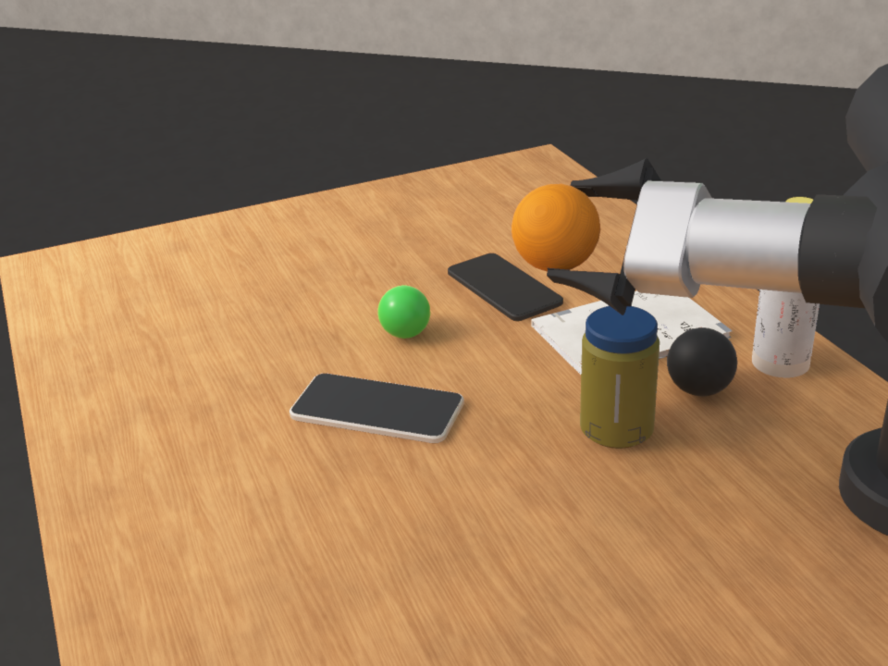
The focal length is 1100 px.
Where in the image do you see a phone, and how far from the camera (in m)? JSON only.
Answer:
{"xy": [378, 407], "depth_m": 1.069}

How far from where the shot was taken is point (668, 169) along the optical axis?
3.240 meters

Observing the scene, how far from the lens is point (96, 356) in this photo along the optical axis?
46.78 inches

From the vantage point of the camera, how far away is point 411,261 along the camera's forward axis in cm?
134.5

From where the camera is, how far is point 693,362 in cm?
103.6

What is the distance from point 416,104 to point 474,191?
2.381 meters

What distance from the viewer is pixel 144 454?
1.034 m

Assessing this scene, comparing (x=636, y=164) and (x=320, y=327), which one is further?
(x=320, y=327)

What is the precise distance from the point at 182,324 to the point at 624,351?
0.535 metres

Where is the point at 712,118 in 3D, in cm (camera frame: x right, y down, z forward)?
(87.3, -69.5, 357.4)

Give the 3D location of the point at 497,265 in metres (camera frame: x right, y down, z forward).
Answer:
(0.063, -0.080, 1.307)

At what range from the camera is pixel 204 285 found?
4.317 ft

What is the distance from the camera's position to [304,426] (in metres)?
1.061

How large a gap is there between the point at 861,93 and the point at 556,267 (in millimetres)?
252

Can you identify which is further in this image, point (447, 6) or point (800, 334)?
point (447, 6)

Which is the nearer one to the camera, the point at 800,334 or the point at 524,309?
the point at 800,334

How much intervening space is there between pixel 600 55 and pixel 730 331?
3045 mm

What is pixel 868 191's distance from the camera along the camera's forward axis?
0.704m
